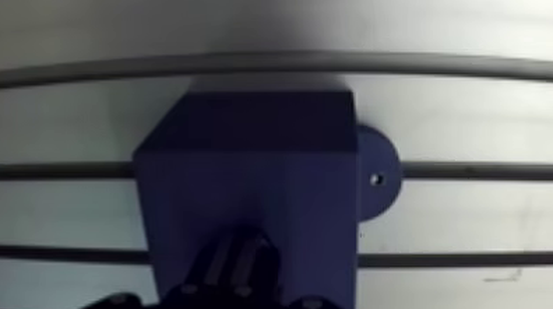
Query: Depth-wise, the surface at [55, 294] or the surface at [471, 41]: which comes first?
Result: surface at [471, 41]
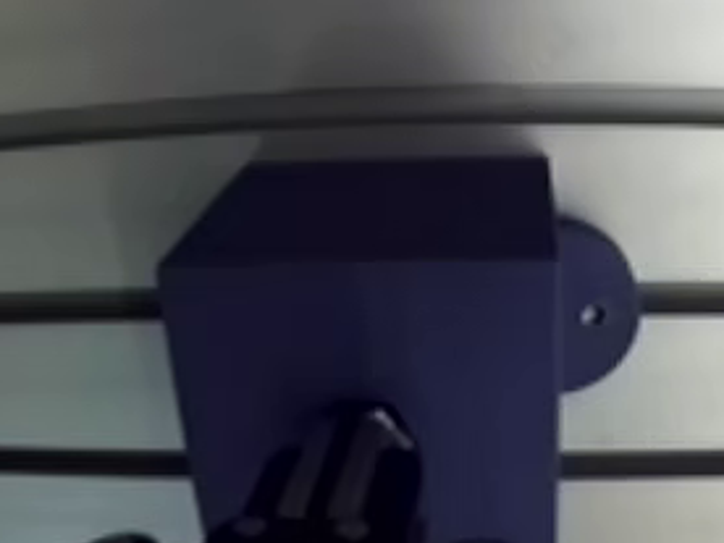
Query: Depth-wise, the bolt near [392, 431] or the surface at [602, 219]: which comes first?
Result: bolt near [392, 431]
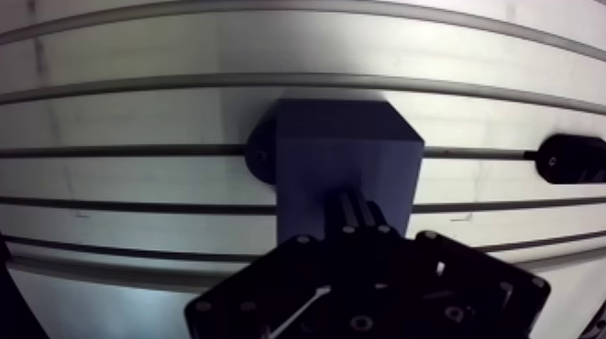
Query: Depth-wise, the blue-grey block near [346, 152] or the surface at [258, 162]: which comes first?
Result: blue-grey block near [346, 152]
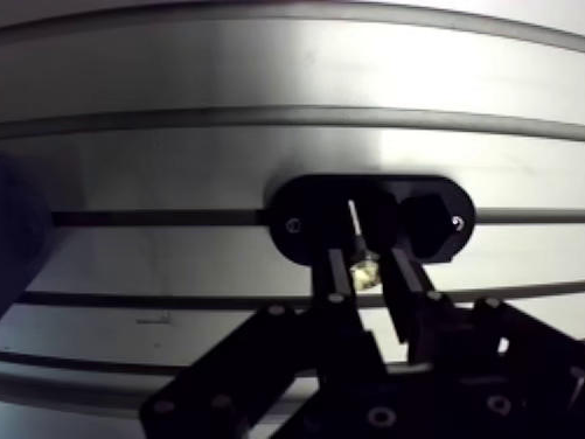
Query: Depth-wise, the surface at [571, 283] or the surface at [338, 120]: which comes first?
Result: surface at [338, 120]
